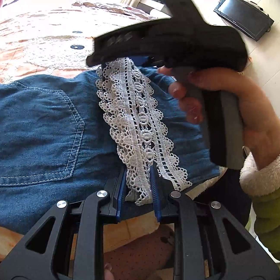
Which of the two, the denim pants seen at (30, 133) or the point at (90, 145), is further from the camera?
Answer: the point at (90, 145)
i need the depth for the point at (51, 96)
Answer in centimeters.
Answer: 11.0 cm
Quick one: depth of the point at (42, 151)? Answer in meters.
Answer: 0.085 m
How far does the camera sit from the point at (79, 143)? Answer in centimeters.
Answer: 10.8 cm
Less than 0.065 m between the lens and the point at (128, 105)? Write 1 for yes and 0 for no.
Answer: 0
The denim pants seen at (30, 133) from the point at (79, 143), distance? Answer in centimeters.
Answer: 4.6 cm
